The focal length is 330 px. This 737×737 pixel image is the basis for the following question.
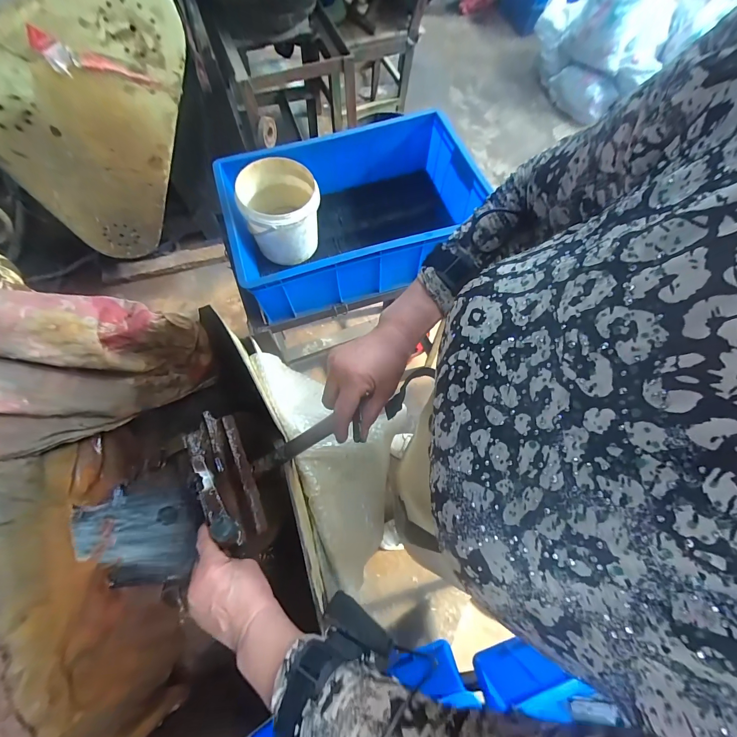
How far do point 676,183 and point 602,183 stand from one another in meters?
0.092

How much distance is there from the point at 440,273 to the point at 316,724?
0.392 meters

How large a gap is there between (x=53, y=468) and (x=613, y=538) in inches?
20.66

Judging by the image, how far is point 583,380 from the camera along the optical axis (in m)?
0.168

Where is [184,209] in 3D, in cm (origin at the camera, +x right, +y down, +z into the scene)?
(-76.4, -66.2, 139.2)

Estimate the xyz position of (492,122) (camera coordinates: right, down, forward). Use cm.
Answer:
(80.5, -160.3, 217.6)

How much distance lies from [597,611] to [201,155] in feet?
4.850

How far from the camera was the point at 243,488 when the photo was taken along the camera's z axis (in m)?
0.407

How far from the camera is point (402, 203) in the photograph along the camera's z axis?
2.883 ft

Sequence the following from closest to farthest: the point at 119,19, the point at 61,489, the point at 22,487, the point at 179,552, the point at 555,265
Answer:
the point at 555,265 < the point at 22,487 < the point at 61,489 < the point at 179,552 < the point at 119,19

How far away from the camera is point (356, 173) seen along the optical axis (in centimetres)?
85.4

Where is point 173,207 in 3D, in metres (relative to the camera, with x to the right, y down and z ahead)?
(-0.801, -0.660, 1.370)

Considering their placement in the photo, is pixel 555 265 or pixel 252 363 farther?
pixel 252 363

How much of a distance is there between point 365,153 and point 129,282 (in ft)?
4.152

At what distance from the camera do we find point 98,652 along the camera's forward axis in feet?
1.148

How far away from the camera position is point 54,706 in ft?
0.943

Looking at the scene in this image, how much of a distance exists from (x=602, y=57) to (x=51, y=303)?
2.892 meters

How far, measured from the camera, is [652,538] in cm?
12.9

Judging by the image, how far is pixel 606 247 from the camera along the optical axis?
0.595ft

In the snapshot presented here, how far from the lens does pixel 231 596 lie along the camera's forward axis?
33.6 cm

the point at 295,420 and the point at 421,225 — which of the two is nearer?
the point at 295,420

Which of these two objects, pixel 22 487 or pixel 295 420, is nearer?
pixel 22 487

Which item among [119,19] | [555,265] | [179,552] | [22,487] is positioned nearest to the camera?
[555,265]
